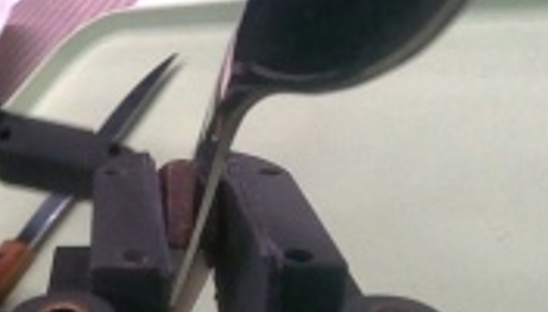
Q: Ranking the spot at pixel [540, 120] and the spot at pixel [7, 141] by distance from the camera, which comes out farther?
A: the spot at pixel [540, 120]
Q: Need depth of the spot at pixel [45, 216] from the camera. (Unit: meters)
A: about 0.257 m
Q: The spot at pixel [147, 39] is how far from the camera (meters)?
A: about 0.330 m
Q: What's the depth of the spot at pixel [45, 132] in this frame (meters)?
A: about 0.170 m
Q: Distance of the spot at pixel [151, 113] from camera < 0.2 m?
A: no
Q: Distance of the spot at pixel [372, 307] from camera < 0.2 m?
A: yes
